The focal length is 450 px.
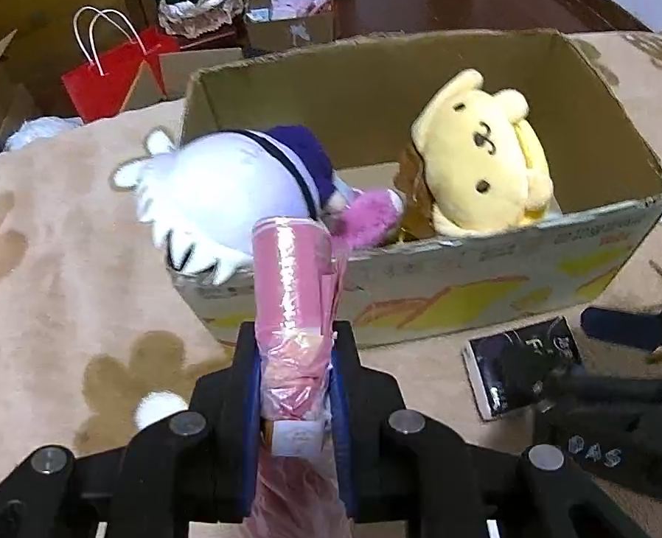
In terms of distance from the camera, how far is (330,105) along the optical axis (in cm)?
28.0

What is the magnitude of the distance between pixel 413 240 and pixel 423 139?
5.7 centimetres

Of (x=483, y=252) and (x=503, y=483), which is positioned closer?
(x=503, y=483)

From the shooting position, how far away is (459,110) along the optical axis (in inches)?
8.71

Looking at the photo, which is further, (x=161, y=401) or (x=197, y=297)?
(x=161, y=401)

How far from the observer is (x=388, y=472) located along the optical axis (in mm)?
74

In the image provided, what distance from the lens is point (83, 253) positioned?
0.310 metres

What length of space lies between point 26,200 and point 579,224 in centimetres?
41.5

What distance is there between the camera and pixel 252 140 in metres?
0.181

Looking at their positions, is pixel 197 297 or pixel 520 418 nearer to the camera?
pixel 197 297

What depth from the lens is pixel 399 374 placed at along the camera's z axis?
257 mm

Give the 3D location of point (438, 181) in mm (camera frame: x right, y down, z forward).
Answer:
(55, -44, 225)

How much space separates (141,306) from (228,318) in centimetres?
10.9

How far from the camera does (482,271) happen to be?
197 mm

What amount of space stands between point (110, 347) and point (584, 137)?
0.338m

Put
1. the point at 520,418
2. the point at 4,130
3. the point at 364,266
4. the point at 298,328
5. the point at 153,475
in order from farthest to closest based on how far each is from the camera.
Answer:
the point at 4,130
the point at 520,418
the point at 364,266
the point at 298,328
the point at 153,475

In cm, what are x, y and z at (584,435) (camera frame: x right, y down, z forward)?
(8.9, 6.1, 13.5)

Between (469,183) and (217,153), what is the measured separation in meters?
0.119

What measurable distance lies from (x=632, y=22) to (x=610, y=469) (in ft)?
5.484

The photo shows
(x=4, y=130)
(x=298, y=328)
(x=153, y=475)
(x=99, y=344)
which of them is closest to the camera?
(x=153, y=475)

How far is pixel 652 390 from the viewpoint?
132 mm

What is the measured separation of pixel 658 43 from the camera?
0.418 m

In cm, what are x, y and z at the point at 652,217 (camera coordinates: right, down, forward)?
(16.1, -2.0, 18.5)
